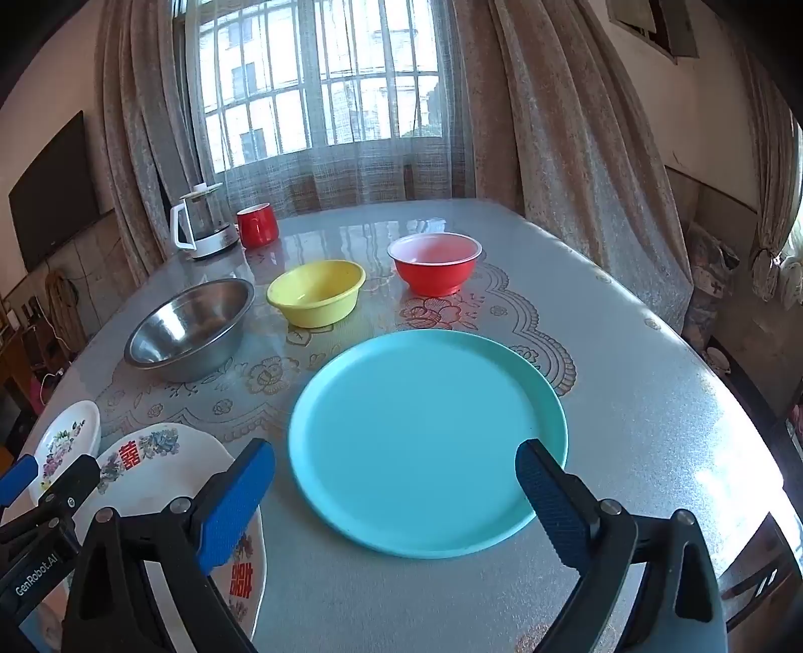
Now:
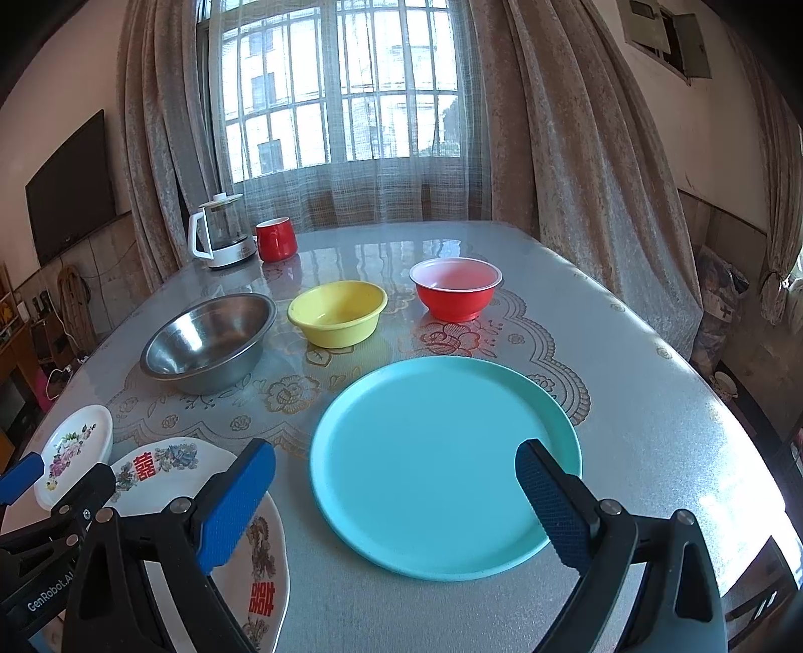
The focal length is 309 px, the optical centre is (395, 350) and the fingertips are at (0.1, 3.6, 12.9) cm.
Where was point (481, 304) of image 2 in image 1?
[461, 277]
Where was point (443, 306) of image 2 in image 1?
[423, 280]
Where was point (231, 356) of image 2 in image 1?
[209, 340]
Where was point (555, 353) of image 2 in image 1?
[539, 324]
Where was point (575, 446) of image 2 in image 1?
[560, 417]
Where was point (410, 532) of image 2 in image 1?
[392, 508]
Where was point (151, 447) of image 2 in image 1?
[135, 436]
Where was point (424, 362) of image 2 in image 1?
[405, 337]
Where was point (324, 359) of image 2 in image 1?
[305, 339]
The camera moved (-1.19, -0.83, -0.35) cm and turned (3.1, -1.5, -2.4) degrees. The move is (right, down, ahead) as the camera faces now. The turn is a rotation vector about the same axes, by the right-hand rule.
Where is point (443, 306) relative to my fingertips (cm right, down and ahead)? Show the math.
In image 1: (423, 280)
Lens distortion: small
With the camera's turn undone = (423, 280) rotated by (-3.1, 1.5, 2.4) degrees = (433, 299)
Disparity in x = 433 - 443 = -10 px
Pixels from centre = 433 - 395 = 38 px
Depth = (focal length * move right - pixels from centre * move ahead) / disparity = (309 * (-1.19) - 38 * (-0.35)) / (-10) = (-367.71 - (-13.3)) / (-10) = -354.41 / (-10) = 35.4 cm
Right of the camera ≈ 5.7 cm
Down from the camera ≈ -5.2 cm
From the fingertips = (right, down, depth) - fingertips = (5.7, -5.2, 35.4) - (0.1, 3.6, 12.9) = (5.6, -8.8, 22.5) cm
If I closed now, would that point be between the fingertips? no
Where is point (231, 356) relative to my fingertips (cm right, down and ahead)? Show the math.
In image 1: (209, 340)
Lens distortion: too large to triangulate
Depth by eye ≈ 25.4 cm
Right of the camera ≈ -15.0 cm
Down from the camera ≈ 0.5 cm
From the fingertips = (right, down, depth) - fingertips = (-15.0, 0.5, 25.4) - (0.1, 3.6, 12.9) = (-15.1, -3.1, 12.5) cm
If I closed now, would that point be between the fingertips? no
